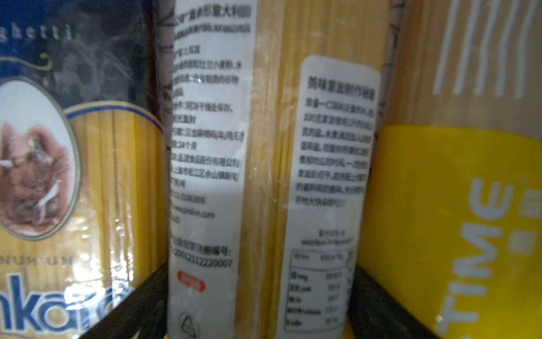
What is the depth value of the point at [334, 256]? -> Seen from the camera, the point at [334, 256] lies at a depth of 7.2 centimetres.
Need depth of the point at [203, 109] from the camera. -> The point at [203, 109] is at a depth of 6.7 centimetres.
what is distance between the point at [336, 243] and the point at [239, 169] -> The real-world distance between the point at [336, 243] and the point at [239, 169] is approximately 4.5 centimetres.
